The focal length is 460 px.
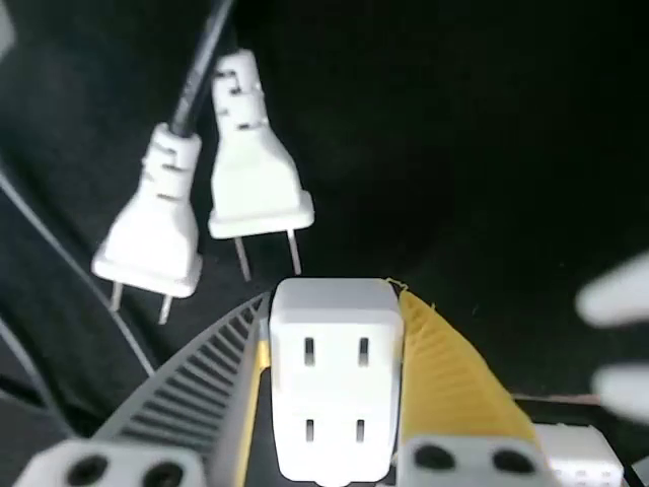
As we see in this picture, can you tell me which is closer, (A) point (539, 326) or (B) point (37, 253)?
(B) point (37, 253)

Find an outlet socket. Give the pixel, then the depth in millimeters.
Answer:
[335,374], 111 millimeters

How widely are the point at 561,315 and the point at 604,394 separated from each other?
0.051 meters

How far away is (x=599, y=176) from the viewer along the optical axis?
119 mm

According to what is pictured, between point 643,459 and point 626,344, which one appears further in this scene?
point 643,459

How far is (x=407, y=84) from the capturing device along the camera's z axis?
0.335 ft

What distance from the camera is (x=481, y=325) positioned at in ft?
0.476

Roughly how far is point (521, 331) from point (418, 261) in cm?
4.8

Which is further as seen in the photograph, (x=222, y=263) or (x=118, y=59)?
(x=222, y=263)

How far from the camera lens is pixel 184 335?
138 mm

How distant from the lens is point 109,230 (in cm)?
11.6

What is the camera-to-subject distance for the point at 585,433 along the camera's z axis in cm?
17.4

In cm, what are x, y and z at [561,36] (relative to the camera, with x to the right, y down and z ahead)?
(5.3, -4.3, 9.9)

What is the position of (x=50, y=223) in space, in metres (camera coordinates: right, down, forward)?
(-0.064, -0.003, 0.113)

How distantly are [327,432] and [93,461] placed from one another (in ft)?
0.202

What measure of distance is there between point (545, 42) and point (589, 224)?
0.054 meters

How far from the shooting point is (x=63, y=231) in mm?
115

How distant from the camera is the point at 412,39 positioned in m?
0.097
